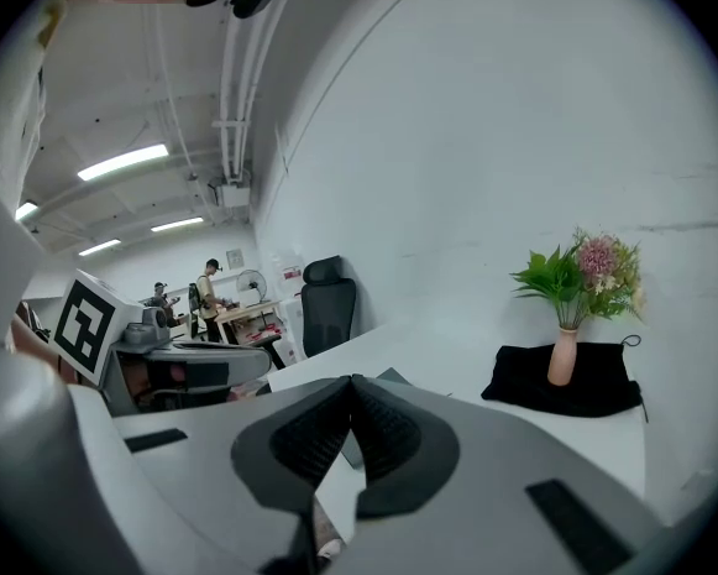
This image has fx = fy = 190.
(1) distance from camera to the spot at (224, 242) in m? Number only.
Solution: 4.05
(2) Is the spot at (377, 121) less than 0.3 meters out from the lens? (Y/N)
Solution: N
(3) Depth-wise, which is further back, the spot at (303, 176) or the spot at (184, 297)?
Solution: spot at (184, 297)
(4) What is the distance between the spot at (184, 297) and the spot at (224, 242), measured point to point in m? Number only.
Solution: 1.71
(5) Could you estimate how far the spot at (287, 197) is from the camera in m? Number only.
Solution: 1.72
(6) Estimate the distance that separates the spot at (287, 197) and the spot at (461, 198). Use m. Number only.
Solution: 1.74
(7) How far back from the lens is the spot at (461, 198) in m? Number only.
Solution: 0.48
